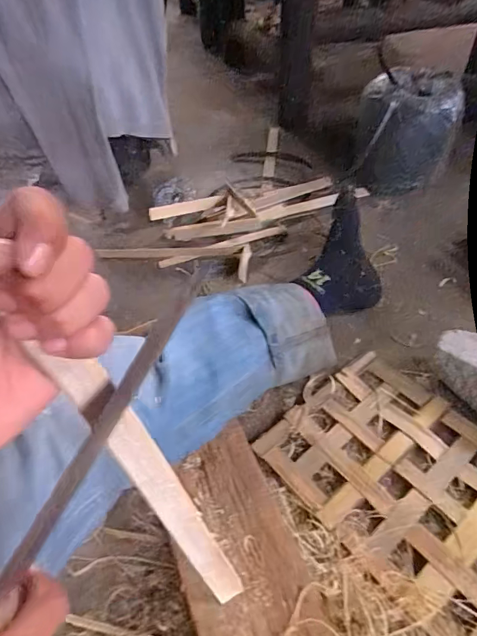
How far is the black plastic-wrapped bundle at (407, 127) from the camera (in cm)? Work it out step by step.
Opposite edges: (402, 67), (402, 195)
Real size ≈ 25.3 cm
Size in the image = 195 - 67 = 128 px
Focal length ≈ 420 px
Distance = focal length · real size / size in the image = 420 · 25.3 / 128 = 83.0 cm
